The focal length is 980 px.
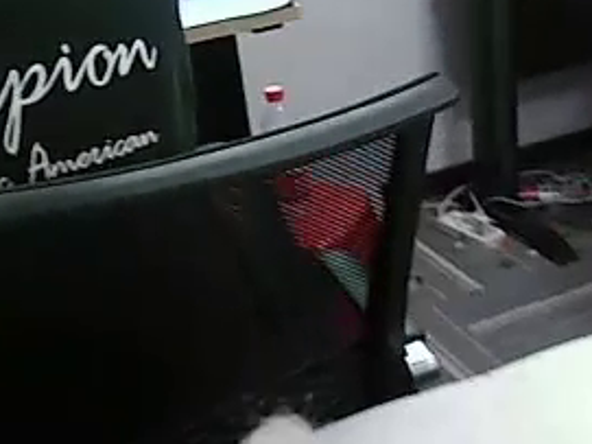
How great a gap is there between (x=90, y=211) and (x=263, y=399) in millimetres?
273

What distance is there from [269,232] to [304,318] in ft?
0.383

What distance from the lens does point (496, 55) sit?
251.4 centimetres

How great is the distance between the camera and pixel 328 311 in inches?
31.39

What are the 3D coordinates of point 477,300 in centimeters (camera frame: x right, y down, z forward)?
(40.2, 17.4, 216.6)

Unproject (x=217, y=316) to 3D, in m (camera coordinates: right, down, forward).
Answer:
(-0.058, 0.069, 0.722)

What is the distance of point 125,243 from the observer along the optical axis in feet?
2.122

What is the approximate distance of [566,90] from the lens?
8.659ft

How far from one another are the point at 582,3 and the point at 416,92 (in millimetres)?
2006

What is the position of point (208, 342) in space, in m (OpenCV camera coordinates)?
(-0.066, 0.090, 0.736)

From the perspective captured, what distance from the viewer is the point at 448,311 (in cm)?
213.5

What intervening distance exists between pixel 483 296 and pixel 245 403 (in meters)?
1.464

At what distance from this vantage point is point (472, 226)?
97.92 inches

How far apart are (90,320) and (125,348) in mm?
43

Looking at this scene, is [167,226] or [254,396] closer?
[167,226]

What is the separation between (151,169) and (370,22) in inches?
78.42

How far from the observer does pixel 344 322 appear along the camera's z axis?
82.1cm

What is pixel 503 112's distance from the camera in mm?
2561

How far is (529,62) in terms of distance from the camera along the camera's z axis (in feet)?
8.391
